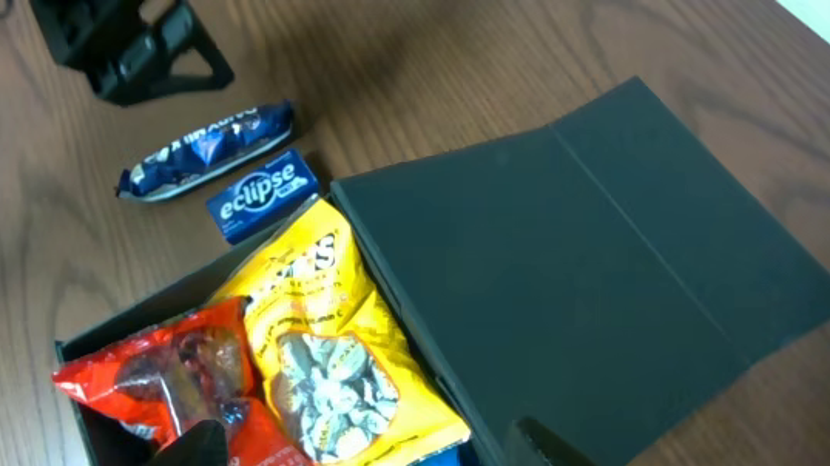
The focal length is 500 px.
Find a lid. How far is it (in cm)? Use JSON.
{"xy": [596, 278], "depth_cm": 30.1}
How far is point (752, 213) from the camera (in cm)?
32.5
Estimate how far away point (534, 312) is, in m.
0.276
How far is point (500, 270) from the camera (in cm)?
28.4
